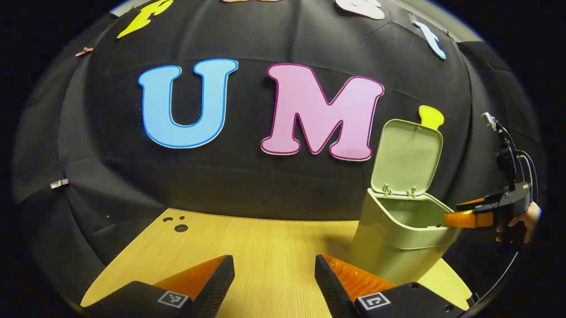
### I'd like the distance from the camera to pixel 229,104. Report lengths in m. Roughly is fine. Leave out the unit.
0.46

### I'd like the distance from the camera to pixel 252,57. Report lengths in m. Roughly is fine. Leave out the unit.
0.42

### I'd like the distance from the camera to pixel 176,96. Report lengths in m. Roughly is fine. Leave out the unit.
0.42

### I'd like the distance from the camera to pixel 219,172. Report lengths in m. Roughly is fine. Leave out the unit.
0.54

